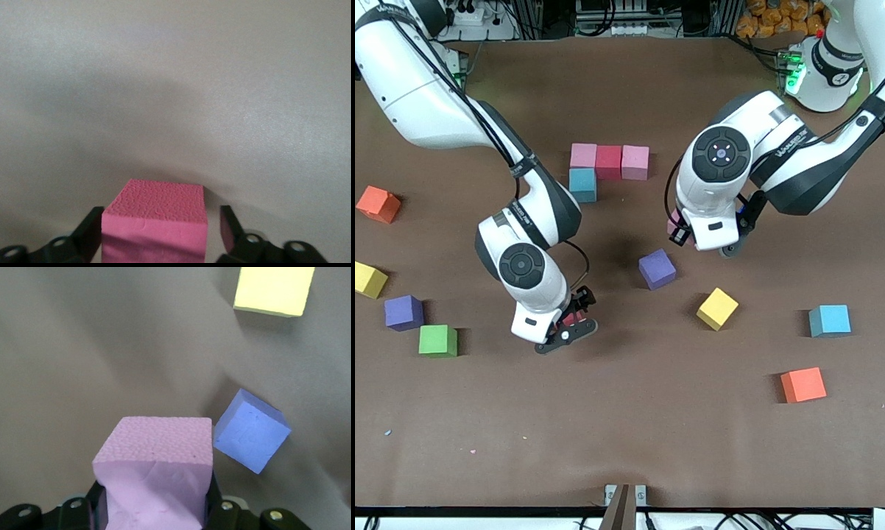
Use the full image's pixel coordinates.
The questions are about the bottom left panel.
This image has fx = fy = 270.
Q: Looking at this photo, is the spot at pixel 100,423 farther from the camera than the pink block located at 154,487? Yes or no?
A: Yes
Q: Next: the spot at pixel 34,440 or the spot at pixel 193,341, which is closer to the camera?
A: spot at pixel 193,341
Q: Looking at this photo, what's the depth of the spot at pixel 235,280 (centimeters)? A rough figure will do. Digits only.
A: 30
Q: Kindly provide the distance between the spot at pixel 202,381 and the pink block located at 154,487. In centimeters, please. A rough figure will do. Digits only.
A: 22
Q: what is distance between the spot at pixel 100,423 and the spot at pixel 235,280
In centimeters, please. A rough figure will do. Digits only.
A: 26
Q: am i right that the spot at pixel 68,443 is further from camera than the spot at pixel 202,381
Yes or no?
A: Yes
